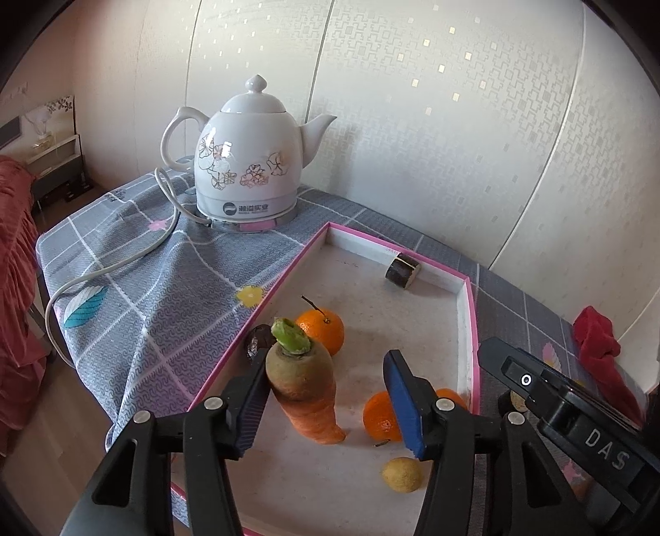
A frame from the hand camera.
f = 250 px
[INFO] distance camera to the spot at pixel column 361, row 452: 149 millimeters.
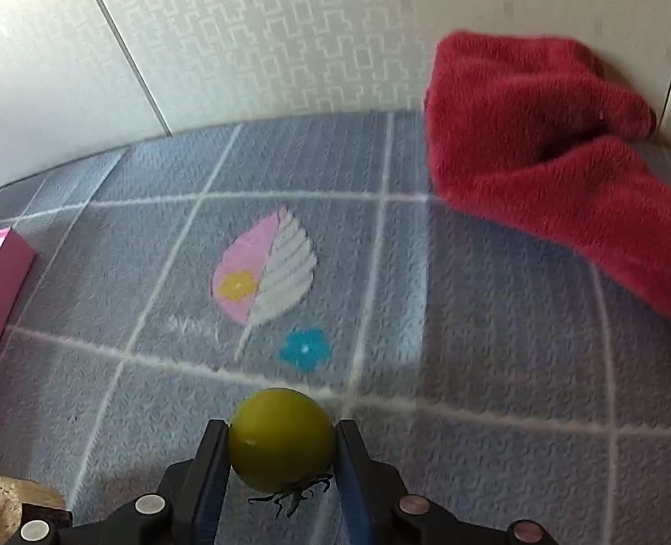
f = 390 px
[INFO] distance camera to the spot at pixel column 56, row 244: 220 millimeters.
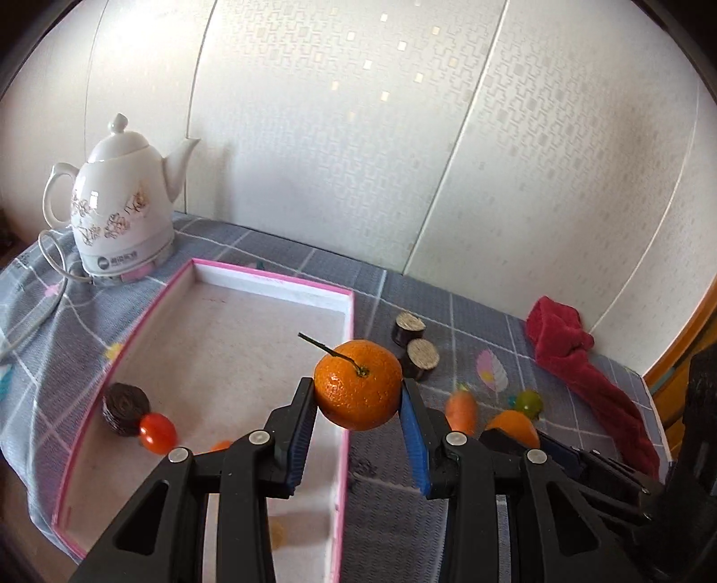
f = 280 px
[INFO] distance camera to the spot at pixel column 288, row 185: 347 millimeters.
